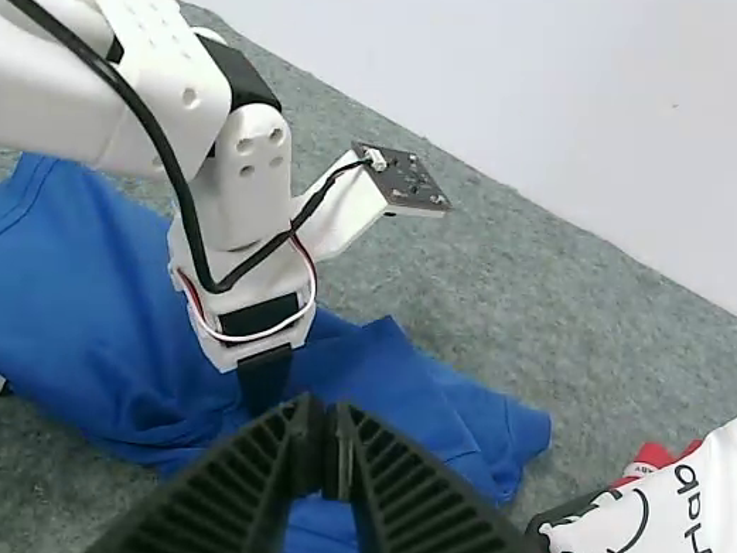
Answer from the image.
camera depth of the spot at pixel x=143, y=461: 29.9 cm
more distant of the spot at pixel x=515, y=498 / the spot at pixel x=437, y=519: the spot at pixel x=515, y=498
the spot at pixel x=55, y=77 depth value: 15.5 cm
distance the spot at pixel x=299, y=249 to the spot at pixel x=515, y=498: 20.7 cm
the spot at pixel x=340, y=466 distance from viewpoint: 11.6 cm
the spot at pixel x=304, y=378 depth from viewpoint: 35.9 cm
spatial distance the spot at pixel x=55, y=77 to the spot at pixel x=437, y=519: 13.4 cm
